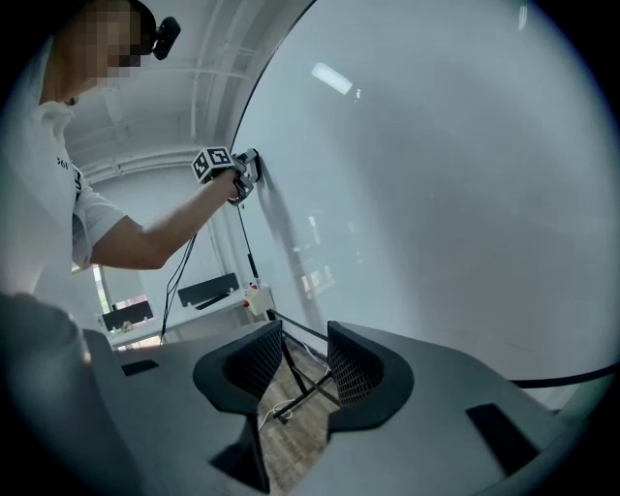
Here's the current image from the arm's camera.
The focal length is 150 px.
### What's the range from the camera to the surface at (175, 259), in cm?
About 159.9 cm

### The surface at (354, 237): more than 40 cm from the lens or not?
No

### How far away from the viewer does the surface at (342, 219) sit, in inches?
About 10.2 in

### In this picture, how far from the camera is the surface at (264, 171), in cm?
About 42.7 cm

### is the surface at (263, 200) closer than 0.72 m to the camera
Yes

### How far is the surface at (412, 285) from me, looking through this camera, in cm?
About 18.7 cm

